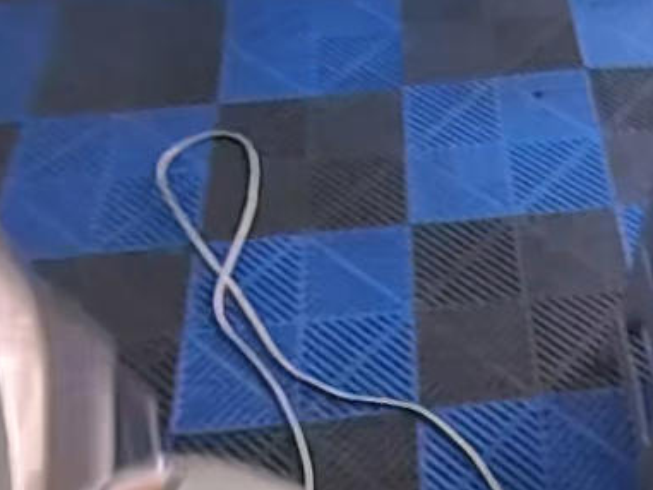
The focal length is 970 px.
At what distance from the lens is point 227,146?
2059 millimetres

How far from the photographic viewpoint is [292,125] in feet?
6.80

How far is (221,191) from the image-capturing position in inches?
77.06

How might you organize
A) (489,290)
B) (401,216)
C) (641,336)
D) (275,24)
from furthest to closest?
(275,24), (401,216), (489,290), (641,336)

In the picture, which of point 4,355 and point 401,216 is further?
point 401,216

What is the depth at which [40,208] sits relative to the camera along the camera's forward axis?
6.496ft

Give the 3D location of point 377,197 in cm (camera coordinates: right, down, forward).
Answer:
(10.3, -9.2, 190.8)

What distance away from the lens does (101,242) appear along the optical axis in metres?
1.94

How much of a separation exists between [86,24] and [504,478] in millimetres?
1588

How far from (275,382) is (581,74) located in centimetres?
90.6

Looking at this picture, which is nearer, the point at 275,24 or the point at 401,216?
the point at 401,216

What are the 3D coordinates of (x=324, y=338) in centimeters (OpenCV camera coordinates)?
(0.3, 15.9, 171.0)

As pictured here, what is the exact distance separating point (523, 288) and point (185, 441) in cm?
60.0

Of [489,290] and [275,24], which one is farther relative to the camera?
[275,24]

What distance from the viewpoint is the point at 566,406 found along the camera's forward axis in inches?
61.34

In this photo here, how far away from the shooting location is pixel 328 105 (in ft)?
6.92

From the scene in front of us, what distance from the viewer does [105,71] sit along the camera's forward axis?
98.60 inches

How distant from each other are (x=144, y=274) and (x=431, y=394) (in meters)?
0.61

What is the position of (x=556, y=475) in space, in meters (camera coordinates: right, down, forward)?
(0.355, 0.359, 1.485)

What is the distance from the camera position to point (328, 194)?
1926mm

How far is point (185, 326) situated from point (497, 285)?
54.3 cm

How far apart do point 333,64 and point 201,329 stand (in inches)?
27.68

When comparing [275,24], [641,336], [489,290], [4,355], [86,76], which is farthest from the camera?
[86,76]
